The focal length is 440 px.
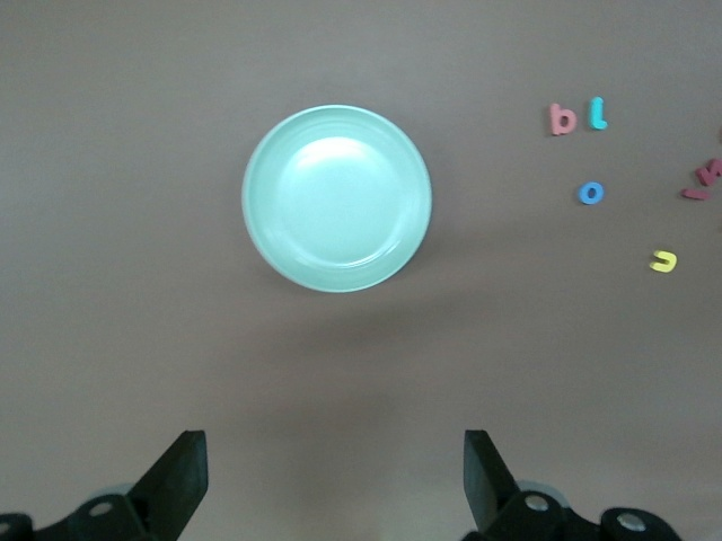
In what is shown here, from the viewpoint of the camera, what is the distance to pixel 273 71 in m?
0.46

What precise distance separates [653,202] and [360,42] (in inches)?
14.62

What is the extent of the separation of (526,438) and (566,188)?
320 millimetres

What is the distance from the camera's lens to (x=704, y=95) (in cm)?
46.5

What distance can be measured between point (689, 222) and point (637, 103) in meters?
0.15

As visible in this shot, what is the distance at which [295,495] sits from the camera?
1.916 feet

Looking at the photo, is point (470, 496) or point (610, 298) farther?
point (610, 298)

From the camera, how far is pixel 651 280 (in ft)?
1.69

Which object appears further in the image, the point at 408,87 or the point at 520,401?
the point at 520,401

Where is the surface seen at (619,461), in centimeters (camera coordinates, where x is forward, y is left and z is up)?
(57.6, -33.9, -24.8)

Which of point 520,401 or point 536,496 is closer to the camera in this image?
point 536,496

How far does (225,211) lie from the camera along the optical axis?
49.1cm

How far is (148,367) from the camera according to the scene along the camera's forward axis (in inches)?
21.13

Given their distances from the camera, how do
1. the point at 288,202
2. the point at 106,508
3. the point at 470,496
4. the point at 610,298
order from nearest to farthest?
the point at 106,508
the point at 470,496
the point at 288,202
the point at 610,298

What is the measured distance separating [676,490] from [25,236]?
0.88m

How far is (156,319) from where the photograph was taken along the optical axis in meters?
0.52

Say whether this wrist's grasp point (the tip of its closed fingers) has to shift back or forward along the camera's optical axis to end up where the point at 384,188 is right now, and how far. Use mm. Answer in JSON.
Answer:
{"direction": "forward", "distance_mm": 316}

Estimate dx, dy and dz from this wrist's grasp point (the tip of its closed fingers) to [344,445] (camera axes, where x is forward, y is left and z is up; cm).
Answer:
(40.1, 1.5, -15.9)

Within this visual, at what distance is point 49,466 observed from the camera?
568 mm

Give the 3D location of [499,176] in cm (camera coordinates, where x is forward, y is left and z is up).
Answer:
(48.5, -15.0, 11.0)

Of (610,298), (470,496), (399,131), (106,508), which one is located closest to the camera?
(106,508)

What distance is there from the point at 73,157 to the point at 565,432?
675 mm

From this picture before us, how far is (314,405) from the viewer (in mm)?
551

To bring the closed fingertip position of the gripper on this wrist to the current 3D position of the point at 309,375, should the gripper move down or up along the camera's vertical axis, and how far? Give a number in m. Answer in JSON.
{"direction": "down", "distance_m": 0.062}

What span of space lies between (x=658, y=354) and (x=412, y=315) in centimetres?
31.3

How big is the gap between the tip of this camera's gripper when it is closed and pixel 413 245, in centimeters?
33.6

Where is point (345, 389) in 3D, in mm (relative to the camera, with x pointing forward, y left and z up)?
(545, 23, -142)
